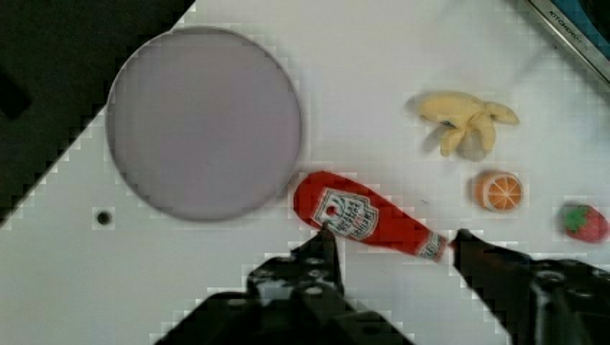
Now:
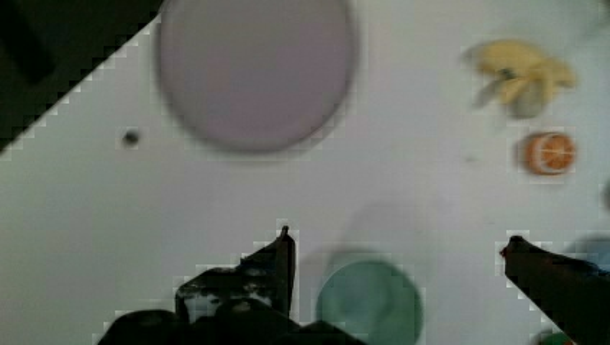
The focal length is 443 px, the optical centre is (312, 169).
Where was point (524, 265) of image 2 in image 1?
on the gripper
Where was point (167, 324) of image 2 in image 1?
on the gripper
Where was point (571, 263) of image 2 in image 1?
on the gripper
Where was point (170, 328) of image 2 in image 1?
on the gripper
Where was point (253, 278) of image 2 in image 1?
on the gripper
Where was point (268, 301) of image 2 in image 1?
on the gripper
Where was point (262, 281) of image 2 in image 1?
on the gripper
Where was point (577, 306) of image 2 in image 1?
on the gripper
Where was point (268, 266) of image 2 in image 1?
on the gripper
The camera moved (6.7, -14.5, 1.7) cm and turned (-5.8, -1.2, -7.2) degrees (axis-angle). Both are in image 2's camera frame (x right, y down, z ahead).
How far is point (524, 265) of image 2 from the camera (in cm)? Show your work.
Match in image 1: it moves with the camera, so can't triangulate
Estimated depth ≈ 15.3 cm
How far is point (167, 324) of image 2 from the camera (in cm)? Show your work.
Match in image 1: it moves with the camera, so can't triangulate
Estimated depth ≈ 9.4 cm
